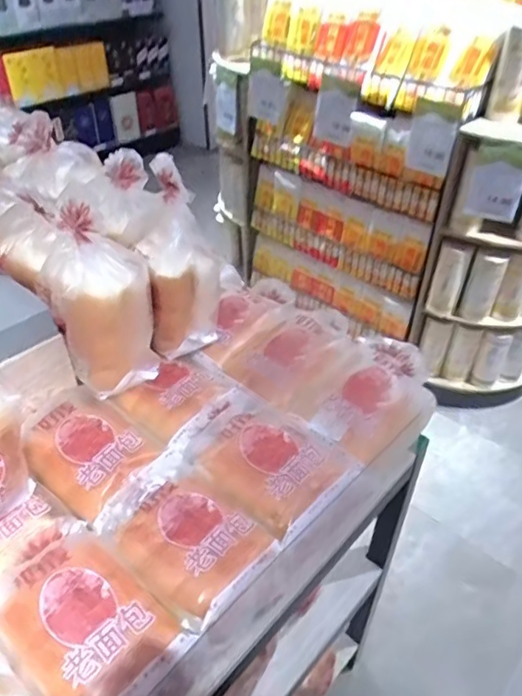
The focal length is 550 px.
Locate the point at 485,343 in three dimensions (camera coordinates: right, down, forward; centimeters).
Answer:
(75.2, -1.6, 184.6)

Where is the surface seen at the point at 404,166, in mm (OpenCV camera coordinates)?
(446, -565, 1713)

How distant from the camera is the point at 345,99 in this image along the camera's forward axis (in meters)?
1.736

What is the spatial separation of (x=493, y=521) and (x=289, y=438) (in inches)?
49.68

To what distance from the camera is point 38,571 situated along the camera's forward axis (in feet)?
1.822

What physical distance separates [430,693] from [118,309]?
4.031 feet

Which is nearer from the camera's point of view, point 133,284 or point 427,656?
point 133,284

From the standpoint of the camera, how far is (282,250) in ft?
7.030

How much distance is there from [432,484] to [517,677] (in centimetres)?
57.1

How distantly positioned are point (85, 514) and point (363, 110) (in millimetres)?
1514

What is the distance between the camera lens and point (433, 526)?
5.411 ft

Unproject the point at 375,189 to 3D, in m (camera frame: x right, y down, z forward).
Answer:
(0.373, -0.517, 1.791)

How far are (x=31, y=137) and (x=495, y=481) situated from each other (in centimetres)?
165.5

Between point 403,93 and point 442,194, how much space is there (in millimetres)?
330

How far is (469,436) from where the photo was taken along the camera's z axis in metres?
1.928

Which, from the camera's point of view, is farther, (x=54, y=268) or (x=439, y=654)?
(x=439, y=654)

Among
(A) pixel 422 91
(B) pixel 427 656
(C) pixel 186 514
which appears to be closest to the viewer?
(C) pixel 186 514

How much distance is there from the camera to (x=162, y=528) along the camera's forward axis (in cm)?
62.2

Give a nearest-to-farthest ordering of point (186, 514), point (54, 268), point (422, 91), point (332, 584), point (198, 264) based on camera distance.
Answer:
1. point (186, 514)
2. point (54, 268)
3. point (198, 264)
4. point (332, 584)
5. point (422, 91)

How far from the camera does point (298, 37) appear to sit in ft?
6.020

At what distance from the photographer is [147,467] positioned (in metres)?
0.697

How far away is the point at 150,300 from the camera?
2.495 ft

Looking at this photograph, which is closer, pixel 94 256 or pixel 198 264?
pixel 94 256
